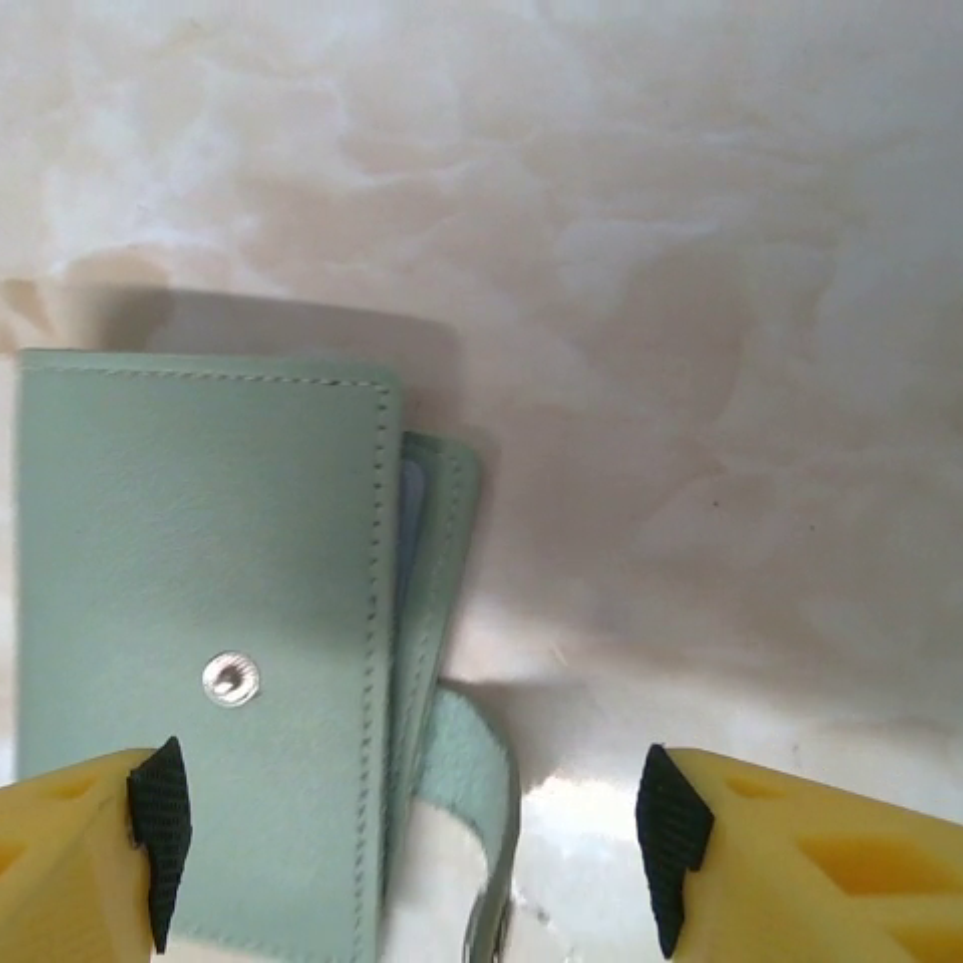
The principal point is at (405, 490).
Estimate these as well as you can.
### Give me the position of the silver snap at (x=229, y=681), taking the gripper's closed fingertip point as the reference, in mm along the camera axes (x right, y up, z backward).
-31, 3, -41

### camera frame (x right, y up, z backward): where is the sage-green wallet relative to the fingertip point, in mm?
-28, 26, -37

